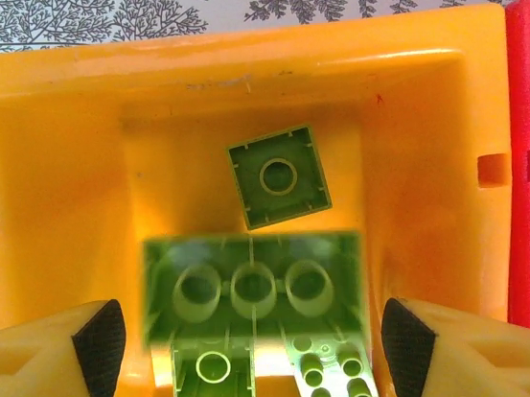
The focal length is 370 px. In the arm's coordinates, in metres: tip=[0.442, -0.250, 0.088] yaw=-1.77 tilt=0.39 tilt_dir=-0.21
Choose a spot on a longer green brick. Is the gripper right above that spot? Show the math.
Longer green brick: pixel (253, 288)
Going straight down, the gripper lands at: (252, 259)
Error right in the image ≈ 0.000 m
Error up in the image ≈ -0.011 m
Image right, in the arm's axes = (cos(yaw), sin(yaw)) = (cos(-1.77), sin(-1.77)) = (-0.198, -0.980)
Image up, in the arm's axes = (-sin(yaw), cos(yaw)) = (0.980, -0.198)
Move = error right × image right + error up × image up = 0.000 × (-0.198, -0.980) + (-0.011) × (0.980, -0.198) = (-0.011, 0.002) m
Goal = tip + move = (0.442, -0.250) + (-0.011, 0.002) = (0.431, -0.248) m
Length of the move = √((-0.011)² + 0.002²) = 0.011 m
Lined up (within 0.02 m)? 0.011 < 0.02, so yes
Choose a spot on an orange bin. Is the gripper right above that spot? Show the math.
Orange bin: pixel (53, 142)
Going straight down, the gripper lands at: (252, 259)
Error right in the image ≈ -0.053 m
Error up in the image ≈ 0.045 m
Image right, in the arm's axes = (cos(yaw), sin(yaw)) = (cos(-1.77), sin(-1.77)) = (-0.198, -0.980)
Image up, in the arm's axes = (-sin(yaw), cos(yaw)) = (0.980, -0.198)
Move = error right × image right + error up × image up = -0.053 × (-0.198, -0.980) + 0.045 × (0.980, -0.198) = (0.055, 0.043) m
Goal = tip + move = (0.442, -0.250) + (0.055, 0.043) = (0.497, -0.207) m
Length of the move = √(0.055² + 0.043²) = 0.070 m
Lined up (within 0.02 m)? 0.070 ≥ 0.02, so no
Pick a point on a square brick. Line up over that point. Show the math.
Square brick: pixel (279, 177)
Going straight down, the gripper lands at: (252, 259)
Error right in the image ≈ 0.010 m
Error up in the image ≈ 0.033 m
Image right, in the arm's axes = (cos(yaw), sin(yaw)) = (cos(-1.77), sin(-1.77)) = (-0.198, -0.980)
Image up, in the arm's axes = (-sin(yaw), cos(yaw)) = (0.980, -0.198)
Move = error right × image right + error up × image up = 0.010 × (-0.198, -0.980) + 0.033 × (0.980, -0.198) = (0.030, -0.016) m
Goal = tip + move = (0.442, -0.250) + (0.030, -0.016) = (0.472, -0.266) m
Length of the move = √(0.030² + (-0.016)²) = 0.034 m
Lined up already (within 0.02 m)? 0.034 ≥ 0.02, so no
